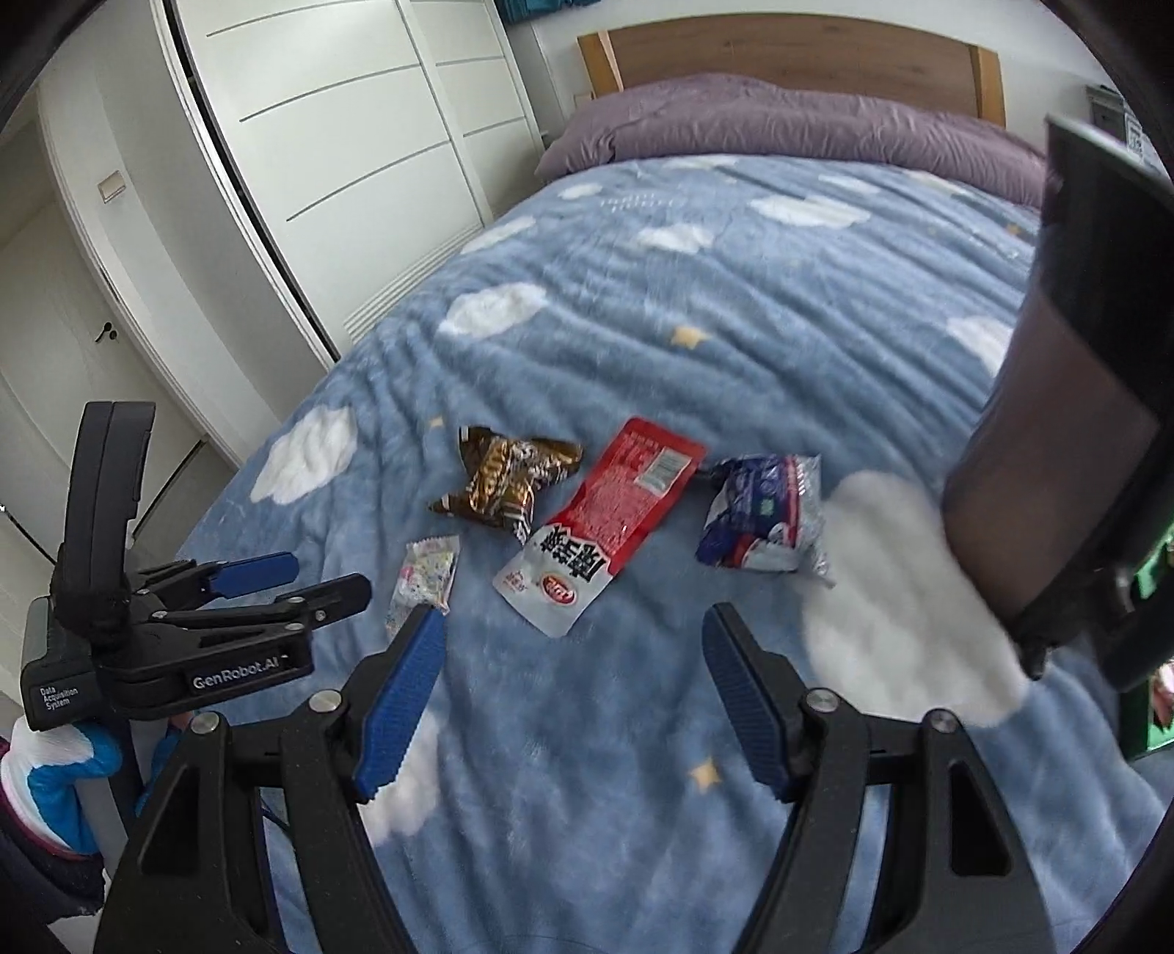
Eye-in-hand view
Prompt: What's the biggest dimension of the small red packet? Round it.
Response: 14 centimetres

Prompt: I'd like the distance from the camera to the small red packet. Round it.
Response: 25 centimetres

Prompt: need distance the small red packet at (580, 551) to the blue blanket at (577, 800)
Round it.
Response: 14 centimetres

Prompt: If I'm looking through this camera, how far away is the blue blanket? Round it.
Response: 18 centimetres

